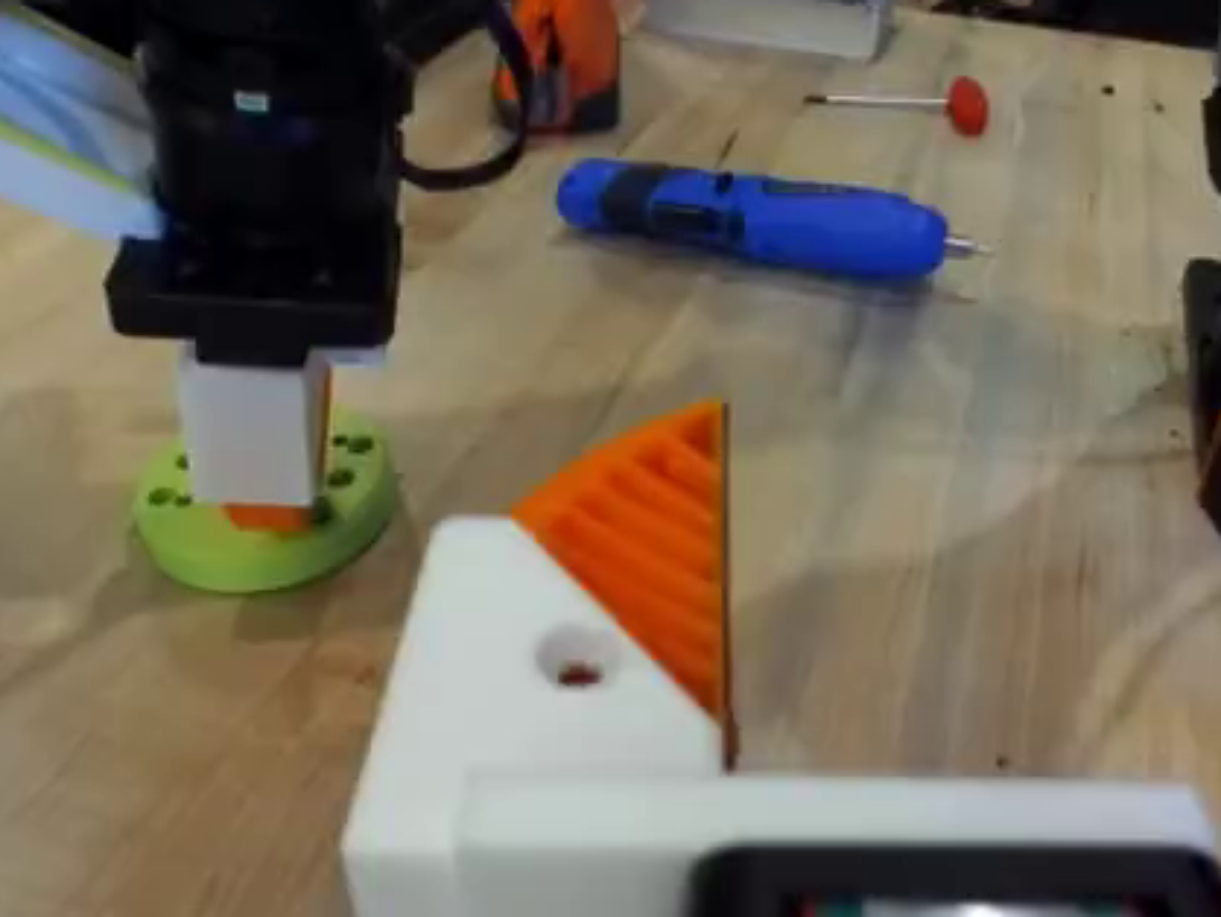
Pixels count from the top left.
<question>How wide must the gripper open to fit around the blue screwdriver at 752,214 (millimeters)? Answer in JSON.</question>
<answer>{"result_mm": 45}</answer>
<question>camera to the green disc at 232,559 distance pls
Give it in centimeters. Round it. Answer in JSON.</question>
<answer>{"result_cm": 36}</answer>
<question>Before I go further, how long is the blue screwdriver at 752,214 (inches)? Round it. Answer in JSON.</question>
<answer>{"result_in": 8}</answer>
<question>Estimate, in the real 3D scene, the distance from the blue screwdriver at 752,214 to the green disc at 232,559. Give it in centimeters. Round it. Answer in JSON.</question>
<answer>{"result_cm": 30}</answer>
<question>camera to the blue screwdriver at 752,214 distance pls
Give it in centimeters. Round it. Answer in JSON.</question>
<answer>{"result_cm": 54}</answer>
